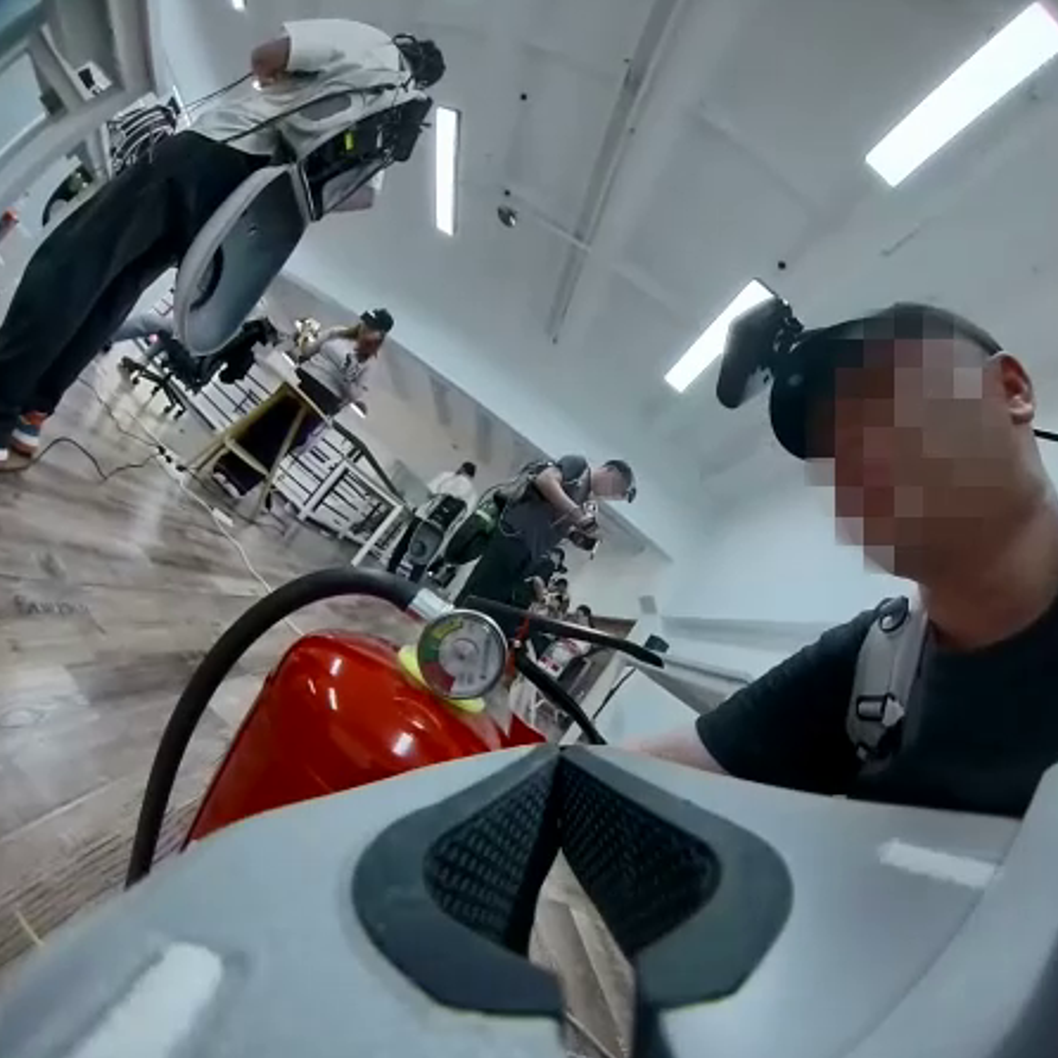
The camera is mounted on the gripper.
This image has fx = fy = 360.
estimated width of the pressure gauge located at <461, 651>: 1.4 inches
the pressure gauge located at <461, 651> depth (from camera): 5.6 inches
